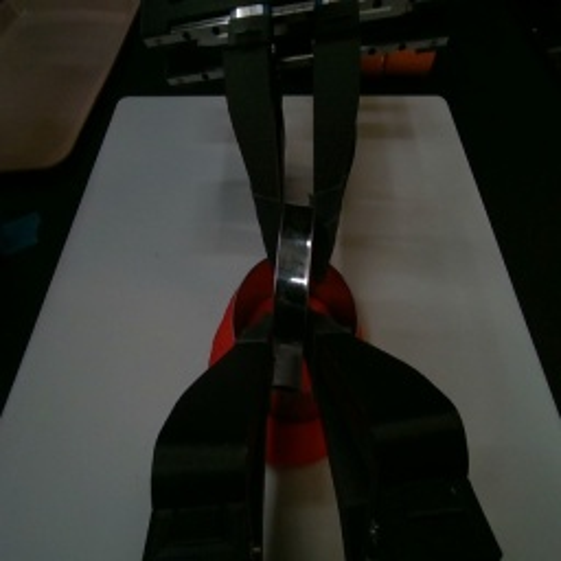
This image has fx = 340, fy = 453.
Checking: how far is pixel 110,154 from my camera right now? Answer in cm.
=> Around 22.3 centimetres.
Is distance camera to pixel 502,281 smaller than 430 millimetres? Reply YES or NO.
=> YES.
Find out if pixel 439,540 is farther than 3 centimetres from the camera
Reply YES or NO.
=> YES.
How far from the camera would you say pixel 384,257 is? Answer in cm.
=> Around 18.8 centimetres.
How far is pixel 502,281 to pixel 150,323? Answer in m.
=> Around 0.185 metres.
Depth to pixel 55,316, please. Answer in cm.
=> Around 17.5 centimetres.
